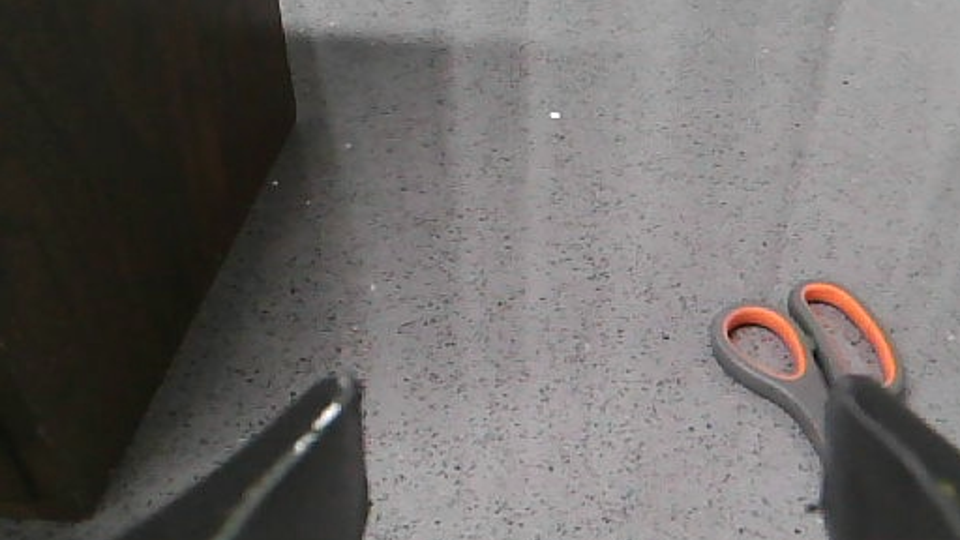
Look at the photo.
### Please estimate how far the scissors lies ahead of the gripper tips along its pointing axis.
22.1 centimetres

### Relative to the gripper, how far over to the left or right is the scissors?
right: 8.2 centimetres

